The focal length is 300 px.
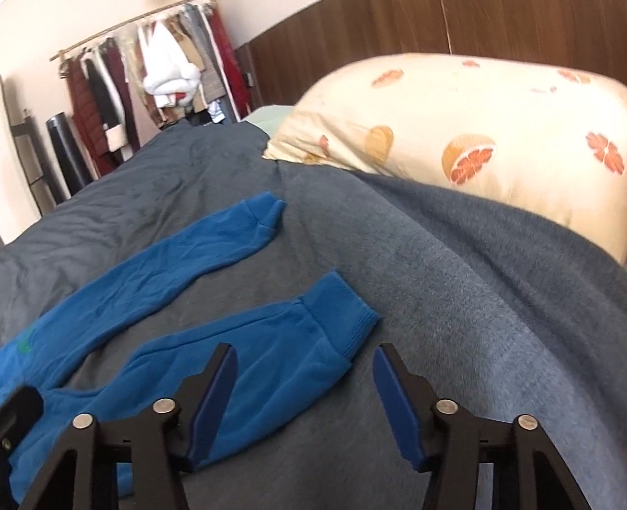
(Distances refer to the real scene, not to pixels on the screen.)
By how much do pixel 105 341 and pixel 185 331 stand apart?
135mm

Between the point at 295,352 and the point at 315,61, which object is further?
the point at 315,61

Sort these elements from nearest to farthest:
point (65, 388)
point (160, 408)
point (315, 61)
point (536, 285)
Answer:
point (160, 408) < point (536, 285) < point (65, 388) < point (315, 61)

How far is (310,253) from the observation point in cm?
28.8

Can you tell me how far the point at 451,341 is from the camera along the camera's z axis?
0.14m

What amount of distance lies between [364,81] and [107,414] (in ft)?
1.76

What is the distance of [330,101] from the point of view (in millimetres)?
443

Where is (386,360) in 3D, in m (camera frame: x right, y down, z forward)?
(0.026, 0.037, 0.098)

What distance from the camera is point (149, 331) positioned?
0.27 metres

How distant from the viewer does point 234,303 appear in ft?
0.90

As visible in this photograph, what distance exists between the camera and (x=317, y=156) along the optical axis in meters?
0.49

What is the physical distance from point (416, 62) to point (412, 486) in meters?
0.52

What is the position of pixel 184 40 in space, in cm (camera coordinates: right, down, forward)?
(-65.9, -113.1, 112.8)

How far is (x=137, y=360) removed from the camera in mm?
215

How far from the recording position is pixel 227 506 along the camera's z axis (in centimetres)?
11.9

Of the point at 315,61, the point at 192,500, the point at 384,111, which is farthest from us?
the point at 315,61

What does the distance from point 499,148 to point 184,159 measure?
90.3cm

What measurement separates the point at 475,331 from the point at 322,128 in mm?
405

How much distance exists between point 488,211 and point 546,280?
79mm

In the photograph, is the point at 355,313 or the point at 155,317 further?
the point at 155,317

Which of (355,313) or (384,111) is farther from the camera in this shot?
(384,111)

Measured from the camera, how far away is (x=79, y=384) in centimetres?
22.3

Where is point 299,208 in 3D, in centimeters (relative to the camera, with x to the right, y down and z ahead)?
(-1.7, -5.6, 35.5)
